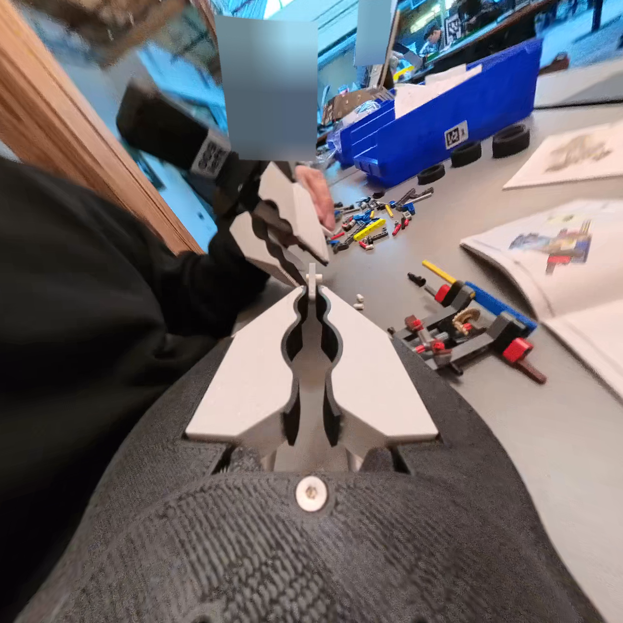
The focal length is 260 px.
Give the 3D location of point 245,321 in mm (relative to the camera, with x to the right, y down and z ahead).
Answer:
(-90, 13, 357)

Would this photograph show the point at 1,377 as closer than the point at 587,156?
Yes

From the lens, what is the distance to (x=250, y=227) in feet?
0.696

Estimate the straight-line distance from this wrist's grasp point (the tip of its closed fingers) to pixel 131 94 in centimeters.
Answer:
17.8

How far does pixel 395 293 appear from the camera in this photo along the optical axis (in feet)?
0.863

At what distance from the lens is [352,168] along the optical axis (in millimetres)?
822

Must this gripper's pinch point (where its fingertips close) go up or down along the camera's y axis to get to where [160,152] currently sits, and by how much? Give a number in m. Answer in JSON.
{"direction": "up", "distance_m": 0.109}

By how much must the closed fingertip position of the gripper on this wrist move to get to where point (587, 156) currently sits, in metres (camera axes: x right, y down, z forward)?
(0.301, -0.155, 0.132)

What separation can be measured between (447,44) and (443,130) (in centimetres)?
464.5

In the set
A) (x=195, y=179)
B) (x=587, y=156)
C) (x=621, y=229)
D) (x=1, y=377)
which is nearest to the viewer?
(x=621, y=229)

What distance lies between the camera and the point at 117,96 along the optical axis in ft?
12.768

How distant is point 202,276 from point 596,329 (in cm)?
38.3

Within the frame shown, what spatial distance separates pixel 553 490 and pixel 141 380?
1.040 ft

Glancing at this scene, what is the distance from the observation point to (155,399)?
10.46 inches

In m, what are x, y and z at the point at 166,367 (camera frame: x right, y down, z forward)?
(-0.156, 0.060, 0.280)

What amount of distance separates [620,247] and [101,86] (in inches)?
222.87

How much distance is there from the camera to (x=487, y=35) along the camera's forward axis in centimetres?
219.8

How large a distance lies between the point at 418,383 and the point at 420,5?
7.048 m

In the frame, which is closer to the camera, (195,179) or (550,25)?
(195,179)

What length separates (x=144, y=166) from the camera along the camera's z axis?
4098 mm

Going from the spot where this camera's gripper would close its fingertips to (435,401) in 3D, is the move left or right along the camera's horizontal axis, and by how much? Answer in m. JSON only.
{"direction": "right", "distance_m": 0.034}

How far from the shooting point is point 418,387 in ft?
0.249

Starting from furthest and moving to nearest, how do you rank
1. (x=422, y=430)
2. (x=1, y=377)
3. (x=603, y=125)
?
(x=603, y=125) > (x=1, y=377) > (x=422, y=430)

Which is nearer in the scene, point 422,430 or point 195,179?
point 422,430

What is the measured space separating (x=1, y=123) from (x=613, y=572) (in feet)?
3.758

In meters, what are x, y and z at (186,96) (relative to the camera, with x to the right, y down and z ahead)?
(-2.200, -3.780, 4.596)

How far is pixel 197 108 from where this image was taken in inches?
195.86
